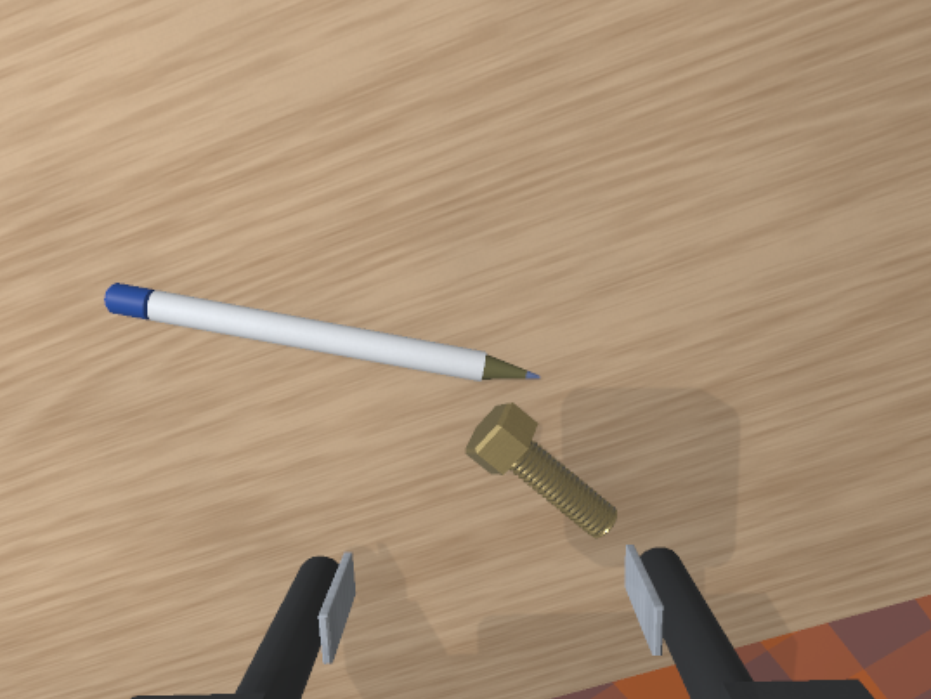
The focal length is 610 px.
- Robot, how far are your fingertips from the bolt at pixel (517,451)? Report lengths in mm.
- 30 mm from the fingertips.
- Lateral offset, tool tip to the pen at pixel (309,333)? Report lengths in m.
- Maybe 0.043 m left.
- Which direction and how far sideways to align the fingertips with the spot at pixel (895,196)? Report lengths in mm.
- 95 mm right, approximately.
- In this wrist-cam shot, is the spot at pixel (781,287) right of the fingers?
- yep
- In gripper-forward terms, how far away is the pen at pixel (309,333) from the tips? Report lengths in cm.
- 1.0 cm.
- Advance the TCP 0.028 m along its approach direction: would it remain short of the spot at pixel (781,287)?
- nope
